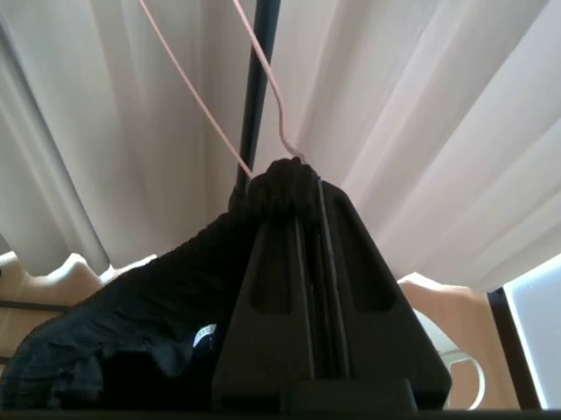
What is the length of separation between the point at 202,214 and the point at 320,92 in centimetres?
52.0

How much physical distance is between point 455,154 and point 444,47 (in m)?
0.251

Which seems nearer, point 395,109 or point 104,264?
point 395,109

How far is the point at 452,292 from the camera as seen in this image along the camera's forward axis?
1.491m

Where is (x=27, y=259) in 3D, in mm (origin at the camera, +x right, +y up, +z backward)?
(-765, -150, -1134)

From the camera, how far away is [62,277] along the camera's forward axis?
49.14 inches

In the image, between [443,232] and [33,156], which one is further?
[443,232]

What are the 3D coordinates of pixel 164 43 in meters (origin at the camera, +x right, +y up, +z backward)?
(-0.184, 0.264, -0.597)

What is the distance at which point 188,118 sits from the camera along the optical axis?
756mm

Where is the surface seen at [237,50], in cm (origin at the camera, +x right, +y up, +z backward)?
(-6.8, 25.5, -60.5)

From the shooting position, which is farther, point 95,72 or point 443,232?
point 443,232

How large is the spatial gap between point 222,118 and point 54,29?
303mm

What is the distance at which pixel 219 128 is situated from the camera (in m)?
0.762

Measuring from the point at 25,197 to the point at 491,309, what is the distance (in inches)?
63.11

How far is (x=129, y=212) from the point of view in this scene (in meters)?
1.011

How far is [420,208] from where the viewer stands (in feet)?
3.016

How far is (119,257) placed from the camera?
3.834 ft

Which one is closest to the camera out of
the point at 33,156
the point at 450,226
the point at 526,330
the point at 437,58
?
the point at 437,58

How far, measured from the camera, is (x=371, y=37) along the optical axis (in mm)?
565

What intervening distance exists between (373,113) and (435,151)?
0.163 metres

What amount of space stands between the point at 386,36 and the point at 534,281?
110.7cm

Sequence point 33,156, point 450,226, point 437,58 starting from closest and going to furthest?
point 437,58, point 33,156, point 450,226

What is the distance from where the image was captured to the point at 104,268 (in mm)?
1204
